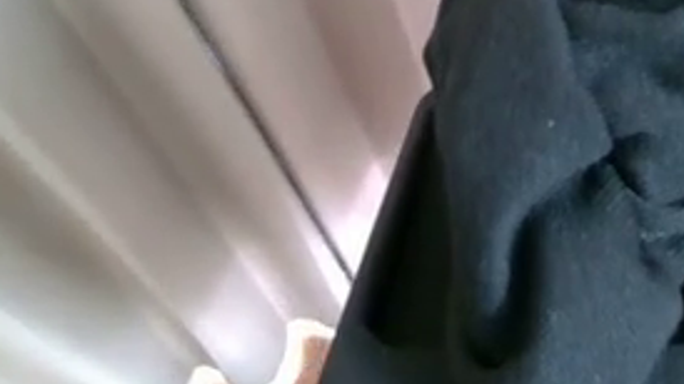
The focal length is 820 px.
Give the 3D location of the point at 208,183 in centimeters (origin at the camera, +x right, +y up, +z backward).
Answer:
(-16.5, 1.4, -106.8)

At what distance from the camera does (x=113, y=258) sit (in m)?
1.084

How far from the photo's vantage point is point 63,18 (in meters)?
0.790

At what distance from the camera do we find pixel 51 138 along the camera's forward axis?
890mm

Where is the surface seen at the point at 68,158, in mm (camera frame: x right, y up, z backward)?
(-289, 39, -922)

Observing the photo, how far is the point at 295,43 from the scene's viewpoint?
0.962 m

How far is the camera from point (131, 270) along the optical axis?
111.8 centimetres

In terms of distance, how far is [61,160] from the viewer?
0.918m

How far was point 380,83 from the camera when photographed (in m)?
1.097

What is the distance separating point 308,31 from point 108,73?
22.8 cm

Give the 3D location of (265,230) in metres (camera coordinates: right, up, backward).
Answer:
(-0.105, -0.053, -1.204)

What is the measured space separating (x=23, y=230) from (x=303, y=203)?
14.78 inches

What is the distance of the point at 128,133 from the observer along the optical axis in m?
0.940

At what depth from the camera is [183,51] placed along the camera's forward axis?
887mm
